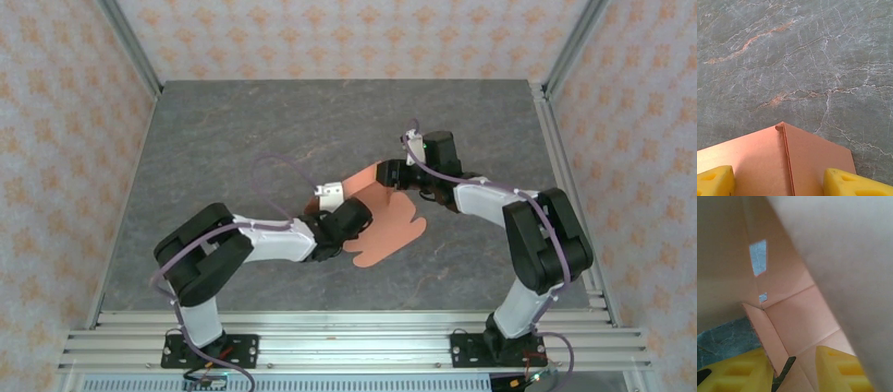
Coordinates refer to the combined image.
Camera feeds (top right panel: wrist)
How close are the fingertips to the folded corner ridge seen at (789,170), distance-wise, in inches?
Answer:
roughly 0.6 inches
